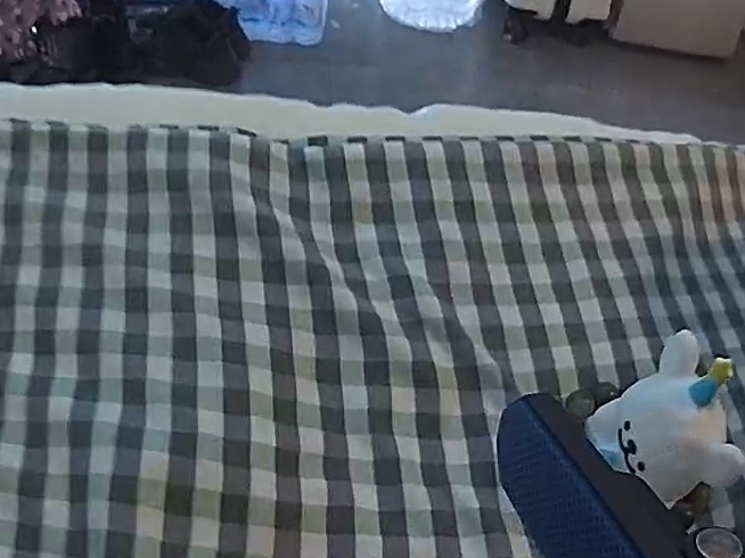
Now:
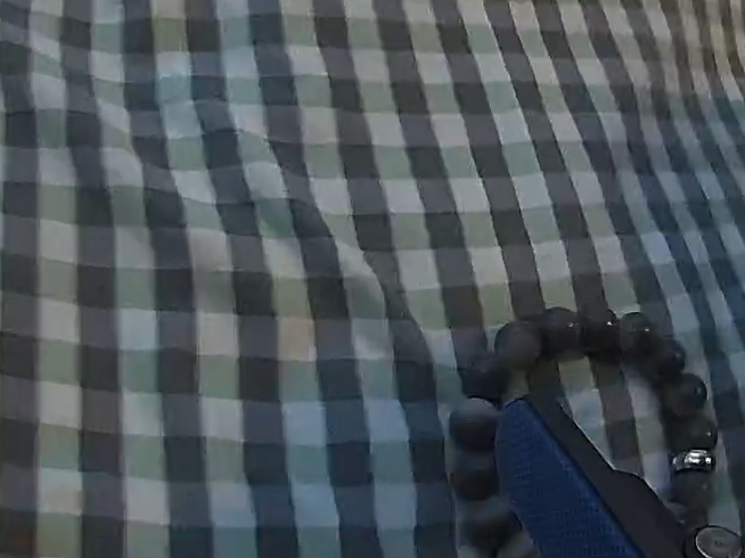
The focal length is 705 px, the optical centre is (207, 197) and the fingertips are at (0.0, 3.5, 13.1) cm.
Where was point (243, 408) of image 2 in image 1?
[420, 442]
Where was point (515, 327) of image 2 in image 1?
[578, 394]
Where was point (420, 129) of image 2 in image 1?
[521, 273]
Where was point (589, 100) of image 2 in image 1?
[629, 249]
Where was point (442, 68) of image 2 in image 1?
[534, 233]
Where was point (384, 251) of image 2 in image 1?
[501, 349]
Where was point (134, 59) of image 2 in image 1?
[339, 228]
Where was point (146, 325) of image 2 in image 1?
[359, 395]
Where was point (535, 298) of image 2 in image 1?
[593, 376]
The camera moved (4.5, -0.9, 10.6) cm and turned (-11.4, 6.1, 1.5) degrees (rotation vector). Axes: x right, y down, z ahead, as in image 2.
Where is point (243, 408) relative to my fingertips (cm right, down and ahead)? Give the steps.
Match in image 1: (420, 442)
Lens distortion: too large to triangulate
Depth ~ 15.2 cm
Right of the camera ~ 0.8 cm
Down from the camera ~ 4.7 cm
From the fingertips = (right, down, depth) - fingertips = (0.8, 4.7, 15.2) - (0.0, 3.5, 13.1) = (0.8, 1.2, 2.1) cm
Between the fingers? no
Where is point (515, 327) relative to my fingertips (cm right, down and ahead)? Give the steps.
Match in image 1: (578, 394)
Lens distortion: too large to triangulate
Depth ~ 15.8 cm
Right of the camera ~ 7.5 cm
Down from the camera ~ 3.2 cm
From the fingertips = (right, down, depth) - fingertips = (7.5, 3.2, 15.8) - (0.0, 3.5, 13.1) = (7.5, -0.3, 2.7) cm
Between the fingers? no
